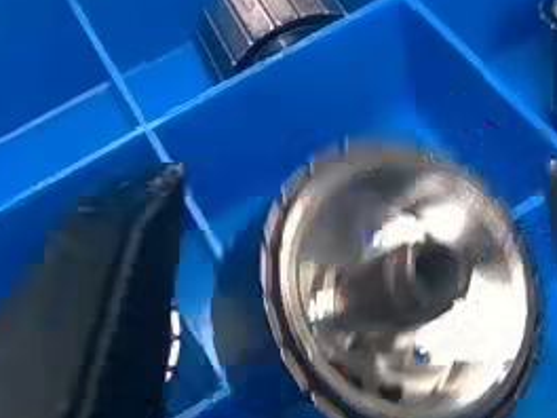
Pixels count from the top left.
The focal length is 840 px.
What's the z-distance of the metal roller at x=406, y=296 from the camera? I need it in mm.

100 mm

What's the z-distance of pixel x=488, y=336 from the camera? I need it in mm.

100 mm

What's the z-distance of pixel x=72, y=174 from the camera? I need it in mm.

144 mm

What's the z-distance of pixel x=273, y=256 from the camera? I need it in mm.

95 mm

